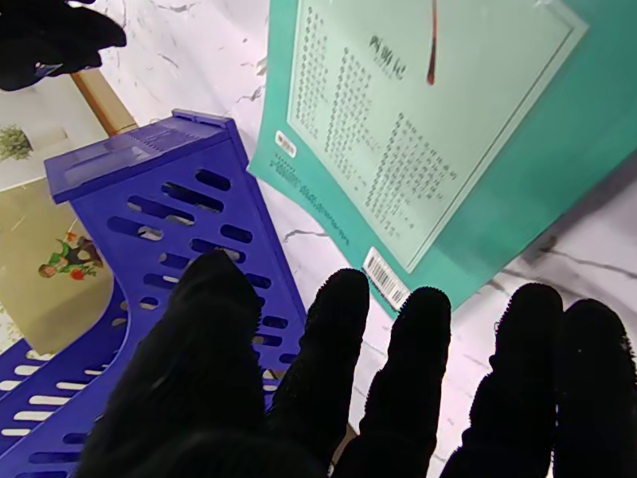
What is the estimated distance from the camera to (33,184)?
15.28 inches

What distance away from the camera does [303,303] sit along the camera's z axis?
398 mm

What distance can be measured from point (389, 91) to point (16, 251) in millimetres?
370

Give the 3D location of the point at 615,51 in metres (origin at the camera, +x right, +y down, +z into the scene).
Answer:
(0.064, -0.040, 0.088)

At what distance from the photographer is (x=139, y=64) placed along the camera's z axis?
1.664 ft

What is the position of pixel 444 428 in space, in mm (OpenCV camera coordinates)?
(82, 123, 267)

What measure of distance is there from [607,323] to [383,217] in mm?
118

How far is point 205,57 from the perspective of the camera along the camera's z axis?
0.322 metres

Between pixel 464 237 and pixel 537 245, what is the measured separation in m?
0.028

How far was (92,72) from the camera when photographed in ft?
3.415

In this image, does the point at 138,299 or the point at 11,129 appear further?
the point at 11,129

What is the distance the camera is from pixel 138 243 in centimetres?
32.5

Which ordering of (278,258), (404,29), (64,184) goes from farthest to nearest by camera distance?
(278,258), (64,184), (404,29)

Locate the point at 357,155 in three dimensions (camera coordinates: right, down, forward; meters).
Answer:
(0.018, -0.037, 0.196)

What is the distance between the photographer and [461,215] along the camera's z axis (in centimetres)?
15.4

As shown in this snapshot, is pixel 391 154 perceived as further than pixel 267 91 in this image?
No

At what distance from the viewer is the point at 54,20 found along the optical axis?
0.864 feet

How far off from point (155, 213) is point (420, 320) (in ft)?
0.821

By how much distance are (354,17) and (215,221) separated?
217 millimetres

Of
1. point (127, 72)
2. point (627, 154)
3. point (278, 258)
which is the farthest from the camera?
point (127, 72)

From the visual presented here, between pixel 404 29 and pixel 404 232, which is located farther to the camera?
pixel 404 232

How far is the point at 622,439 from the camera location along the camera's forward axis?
3.05 inches

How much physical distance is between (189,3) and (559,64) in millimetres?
263
